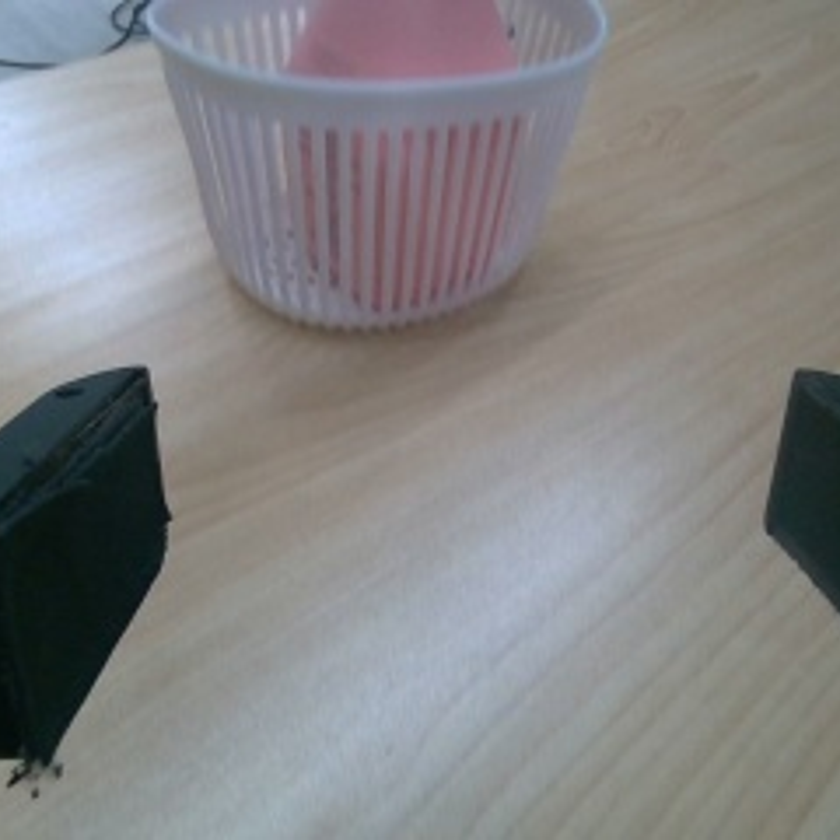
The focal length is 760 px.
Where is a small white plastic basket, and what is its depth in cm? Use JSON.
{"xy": [376, 183], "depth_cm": 22.1}
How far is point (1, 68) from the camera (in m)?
1.620
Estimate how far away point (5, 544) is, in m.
0.067
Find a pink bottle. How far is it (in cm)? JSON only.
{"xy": [372, 40], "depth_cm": 21.2}
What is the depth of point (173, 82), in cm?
22.5
